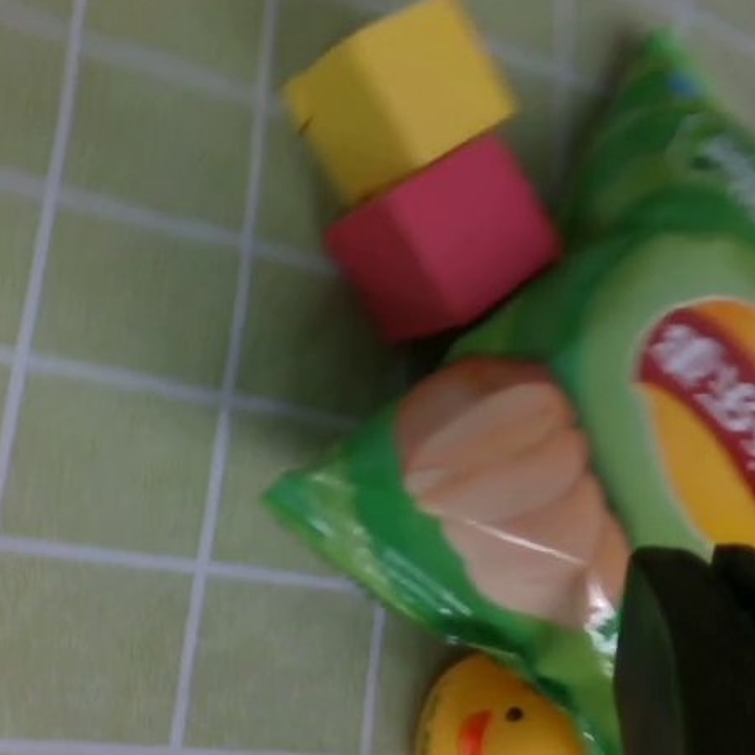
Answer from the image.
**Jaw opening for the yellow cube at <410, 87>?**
approx. 0.034 metres

